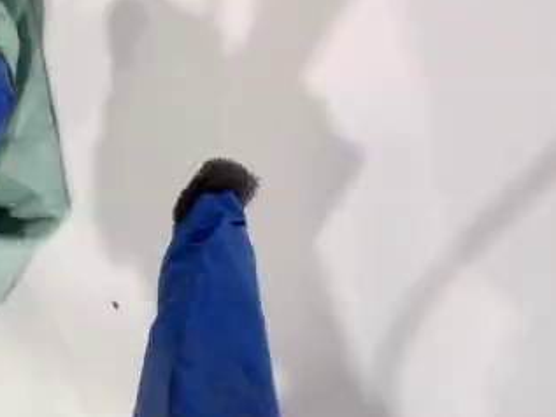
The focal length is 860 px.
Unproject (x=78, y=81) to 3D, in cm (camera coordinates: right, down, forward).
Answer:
(-6.4, -4.1, 27.2)

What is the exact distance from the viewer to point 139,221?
27.3 cm

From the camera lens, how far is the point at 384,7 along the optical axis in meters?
0.234

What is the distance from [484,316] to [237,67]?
99mm

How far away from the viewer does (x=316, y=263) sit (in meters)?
0.256

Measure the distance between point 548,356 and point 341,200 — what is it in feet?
0.228

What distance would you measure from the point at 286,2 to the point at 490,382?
120 mm

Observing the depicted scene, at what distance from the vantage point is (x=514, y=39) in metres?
0.228

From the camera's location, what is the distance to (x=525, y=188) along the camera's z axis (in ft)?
0.770

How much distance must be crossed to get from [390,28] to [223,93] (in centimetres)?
5.1

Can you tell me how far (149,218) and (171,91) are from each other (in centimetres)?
4.1

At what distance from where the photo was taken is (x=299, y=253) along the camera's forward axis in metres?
0.258

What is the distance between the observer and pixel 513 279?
0.788ft

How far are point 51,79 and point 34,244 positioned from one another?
0.198 feet

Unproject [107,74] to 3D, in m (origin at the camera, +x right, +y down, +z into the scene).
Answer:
(-0.053, -0.042, 0.267)

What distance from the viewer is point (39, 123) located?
282 millimetres

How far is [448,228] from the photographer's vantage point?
24.2 cm

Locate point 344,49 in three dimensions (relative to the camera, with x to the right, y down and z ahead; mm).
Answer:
(18, -43, 240)
